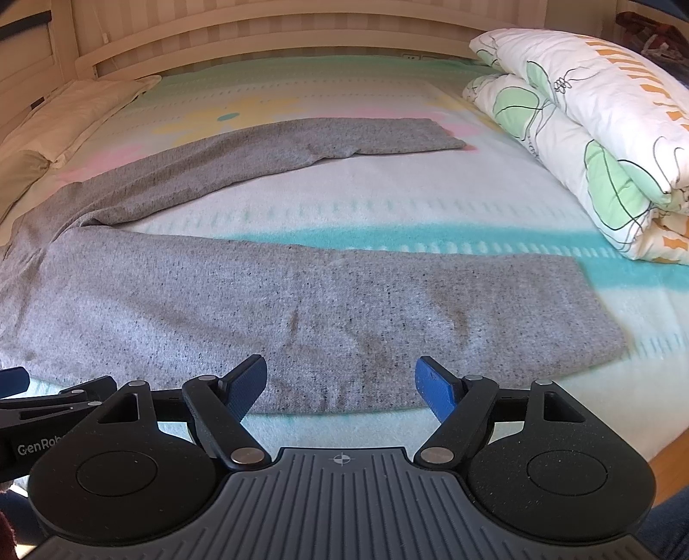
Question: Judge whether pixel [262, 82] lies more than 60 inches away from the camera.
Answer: no

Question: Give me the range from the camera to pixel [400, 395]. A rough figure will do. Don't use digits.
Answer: nine inches

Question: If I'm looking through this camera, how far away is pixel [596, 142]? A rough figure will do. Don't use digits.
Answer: fourteen inches

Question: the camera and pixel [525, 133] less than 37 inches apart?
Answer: yes

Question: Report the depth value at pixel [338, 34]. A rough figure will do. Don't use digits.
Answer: thirty-eight inches

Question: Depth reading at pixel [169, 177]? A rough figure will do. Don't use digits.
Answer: seventeen inches

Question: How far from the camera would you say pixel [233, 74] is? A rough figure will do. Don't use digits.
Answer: thirty-five inches

